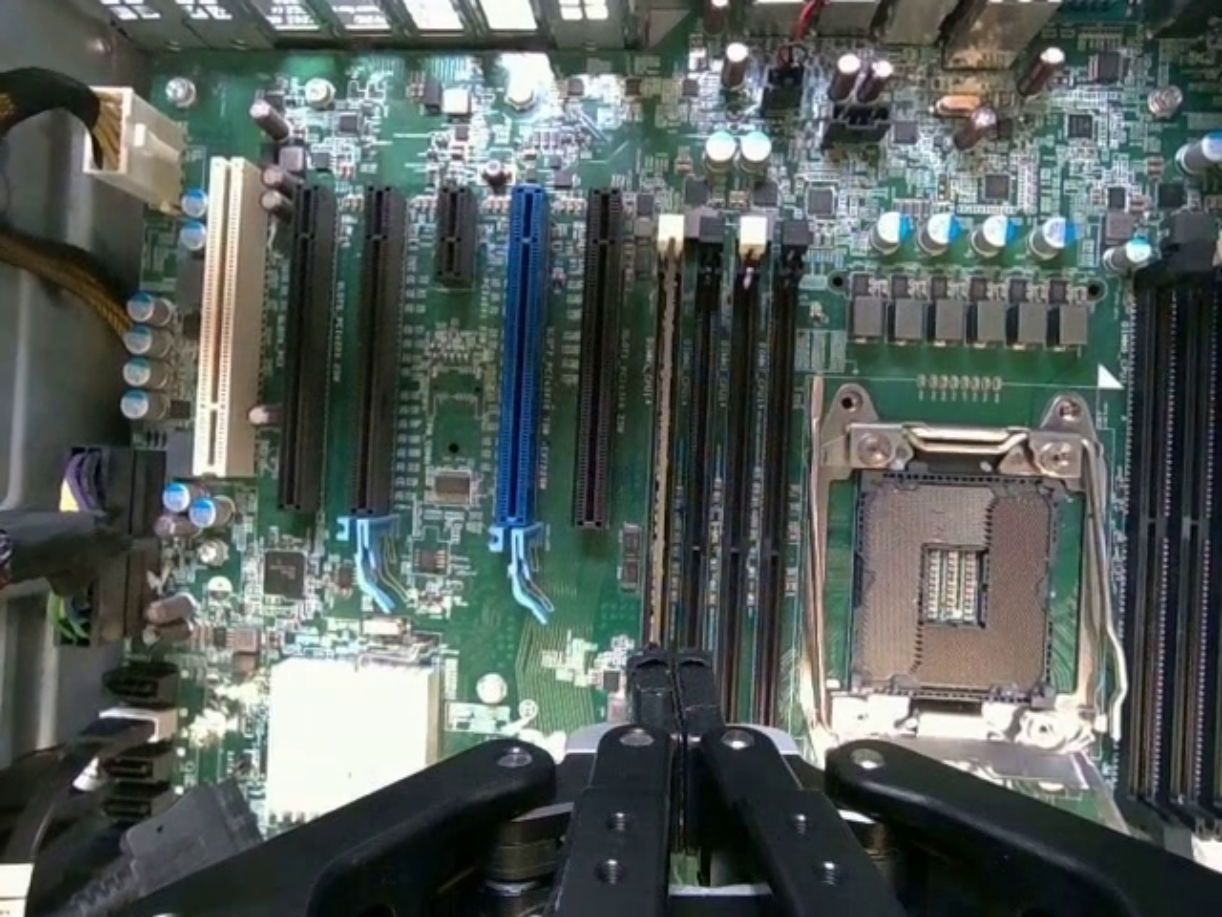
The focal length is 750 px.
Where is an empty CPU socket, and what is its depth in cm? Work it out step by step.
Pixel: (955, 575)
Edge pixels: (949, 696), (958, 476)
Span in the image = √((958 - 949)² + (696 - 476)²) = 220 px
Physical span ≈ 5.7 cm
Depth = focal length × physical span / span in the image = 750 × 5.7 / 220 = 19.4 cm
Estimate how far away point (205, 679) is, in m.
0.214
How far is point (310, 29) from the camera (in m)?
0.207
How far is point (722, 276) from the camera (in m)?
0.200
